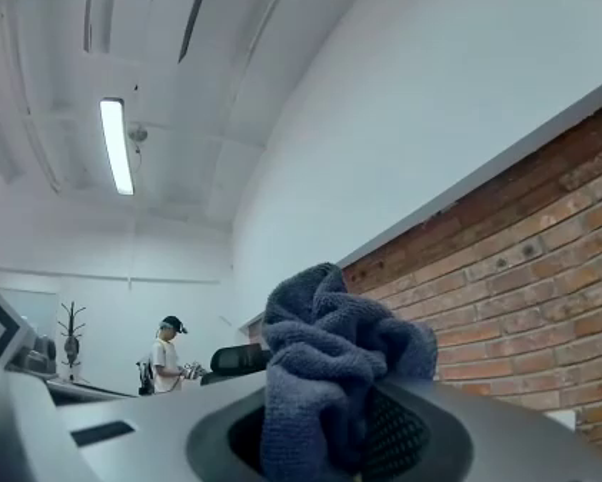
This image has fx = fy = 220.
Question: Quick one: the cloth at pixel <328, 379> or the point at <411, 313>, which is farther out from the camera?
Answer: The point at <411, 313>.

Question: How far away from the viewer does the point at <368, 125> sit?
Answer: Around 83.6 centimeters.

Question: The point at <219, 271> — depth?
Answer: Around 319.1 centimeters.

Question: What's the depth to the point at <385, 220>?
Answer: Around 70.7 centimeters.

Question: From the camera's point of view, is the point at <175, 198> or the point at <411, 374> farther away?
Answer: The point at <175, 198>.

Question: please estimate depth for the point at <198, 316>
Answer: Around 277.0 centimeters.

